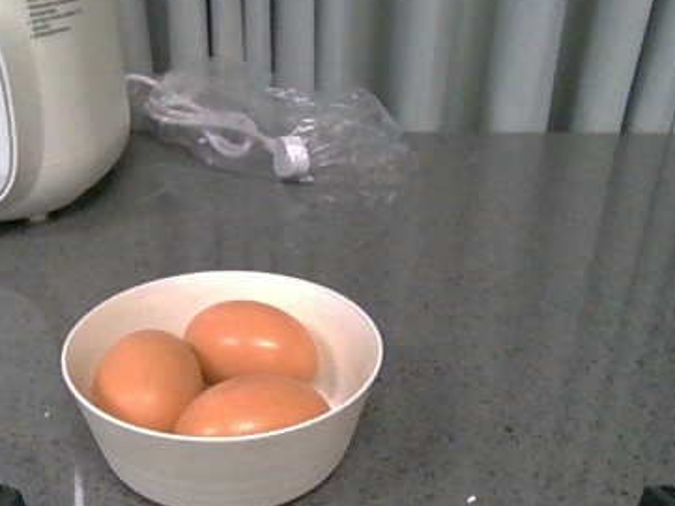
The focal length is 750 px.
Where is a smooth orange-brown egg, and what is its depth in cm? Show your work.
Position in the image: (240, 338)
Endpoints: (188, 342), (313, 339)
Apparent size = √((313 - 188)² + (342 - 339)²) = 125 px
True size ≈ 5.0 cm
Distance = focal length × true size / apparent size = 750 × 5.0 / 125 = 30.0 cm
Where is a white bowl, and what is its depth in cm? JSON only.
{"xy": [236, 475], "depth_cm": 23.9}
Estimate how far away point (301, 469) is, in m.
0.25
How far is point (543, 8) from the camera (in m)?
0.64
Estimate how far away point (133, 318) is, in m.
0.31
